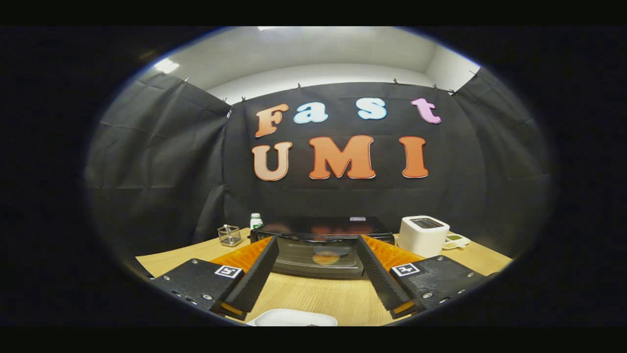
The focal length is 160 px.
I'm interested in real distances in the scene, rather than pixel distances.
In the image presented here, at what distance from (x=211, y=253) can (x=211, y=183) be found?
26.25 inches

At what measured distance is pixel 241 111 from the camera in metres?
1.06

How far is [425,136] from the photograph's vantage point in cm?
73.0

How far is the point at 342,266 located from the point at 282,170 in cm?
73.1

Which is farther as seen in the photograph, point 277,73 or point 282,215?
point 277,73

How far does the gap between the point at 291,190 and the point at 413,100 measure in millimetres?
1011

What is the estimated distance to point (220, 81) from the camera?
161.8cm

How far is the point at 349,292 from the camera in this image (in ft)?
0.97

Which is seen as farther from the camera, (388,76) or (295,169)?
(388,76)

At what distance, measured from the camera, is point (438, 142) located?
27.84 inches

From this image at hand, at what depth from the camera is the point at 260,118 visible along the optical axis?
1.01m

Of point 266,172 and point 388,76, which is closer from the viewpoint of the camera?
point 266,172

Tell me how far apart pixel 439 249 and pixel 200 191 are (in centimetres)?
132.9

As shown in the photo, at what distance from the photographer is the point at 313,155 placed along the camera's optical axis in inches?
35.15

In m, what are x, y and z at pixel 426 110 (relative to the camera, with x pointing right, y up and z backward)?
(0.679, 0.520, -0.724)

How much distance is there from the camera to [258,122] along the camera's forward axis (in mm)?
1012

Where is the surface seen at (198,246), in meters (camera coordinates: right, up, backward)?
(-0.585, -0.359, -0.562)

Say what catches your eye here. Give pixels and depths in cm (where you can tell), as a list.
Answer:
- white pop-up toaster (423, 235): 37.0 cm
- black toaster oven (321, 226): 43.9 cm
- wooden table (313, 294): 30.0 cm
- white-and-green bottle (256, 220): 60.8 cm
- wire basket (229, 235)
- white plate (294, 318)
